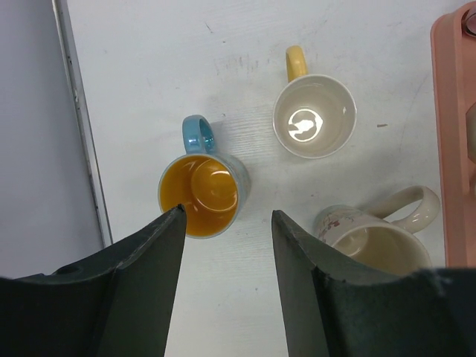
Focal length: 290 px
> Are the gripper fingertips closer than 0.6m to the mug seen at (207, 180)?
Yep.
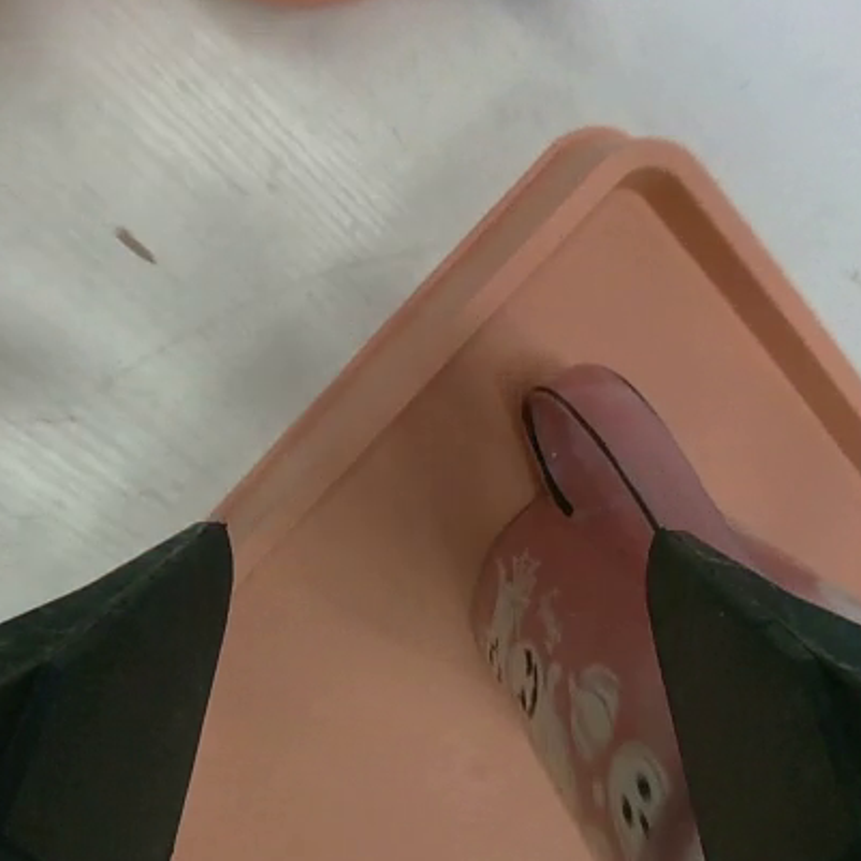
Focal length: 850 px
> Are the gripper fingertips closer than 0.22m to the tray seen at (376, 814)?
Yep.
